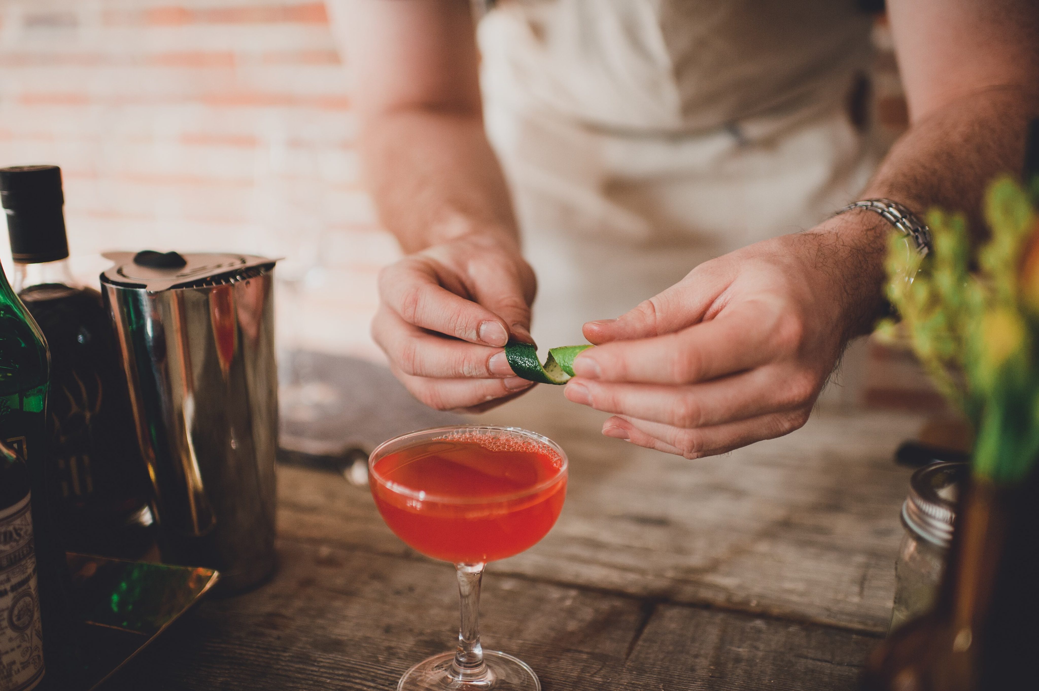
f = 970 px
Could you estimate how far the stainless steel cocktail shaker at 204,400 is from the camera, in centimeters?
about 52.7cm
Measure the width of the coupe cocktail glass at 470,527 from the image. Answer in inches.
about 3.3in
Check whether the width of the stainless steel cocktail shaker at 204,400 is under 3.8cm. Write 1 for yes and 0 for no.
0
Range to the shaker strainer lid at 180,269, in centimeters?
about 53.0cm
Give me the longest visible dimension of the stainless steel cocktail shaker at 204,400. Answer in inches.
about 7.4in
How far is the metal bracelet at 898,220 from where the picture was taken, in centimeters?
about 55.5cm
